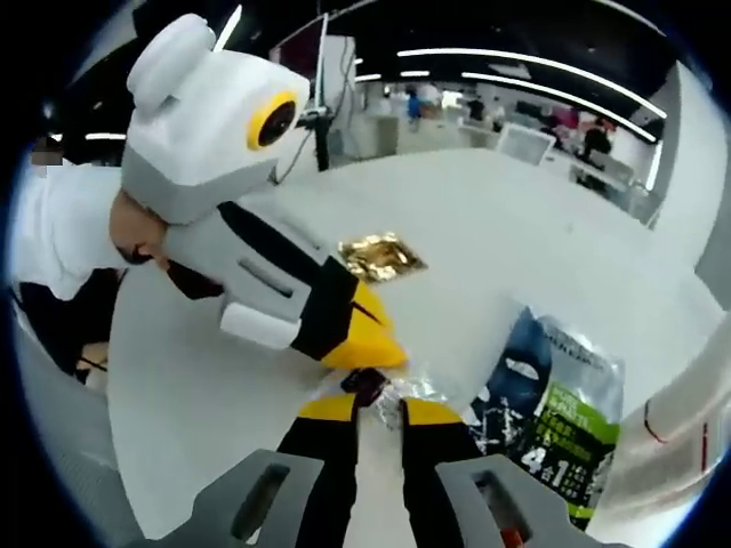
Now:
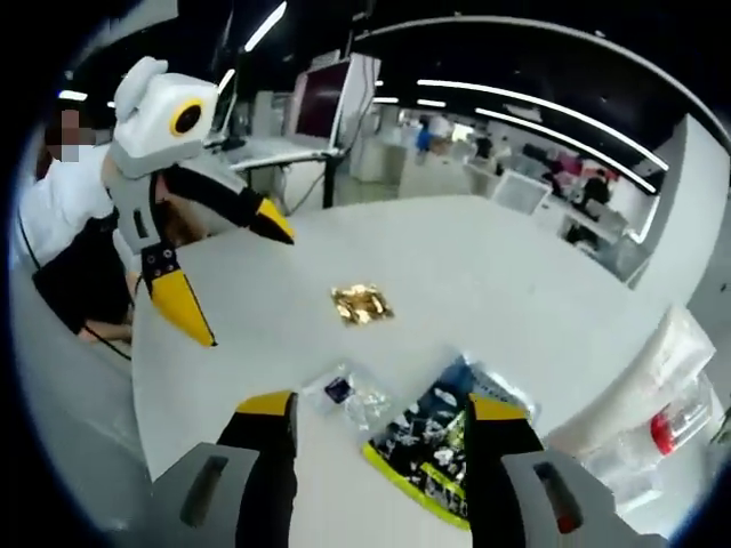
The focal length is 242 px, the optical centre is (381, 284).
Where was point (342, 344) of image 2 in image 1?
hidden
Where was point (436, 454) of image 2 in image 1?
[525, 459]
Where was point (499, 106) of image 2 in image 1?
[485, 67]
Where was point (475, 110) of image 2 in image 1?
[461, 74]
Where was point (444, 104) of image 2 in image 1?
[428, 73]
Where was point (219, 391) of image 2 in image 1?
[194, 405]
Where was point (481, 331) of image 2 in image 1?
[537, 276]
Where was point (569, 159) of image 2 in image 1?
[564, 113]
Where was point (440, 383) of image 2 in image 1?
[510, 349]
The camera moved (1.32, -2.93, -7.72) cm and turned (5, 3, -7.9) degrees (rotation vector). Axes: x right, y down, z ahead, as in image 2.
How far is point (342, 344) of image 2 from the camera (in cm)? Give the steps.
Match in image 1: hidden, so can't triangulate
Depth by eye: about 24.4 cm
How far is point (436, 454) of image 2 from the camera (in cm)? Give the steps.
Match in image 1: (525, 459)
Lens distortion: too large to triangulate
Depth by eye: about 15.8 cm
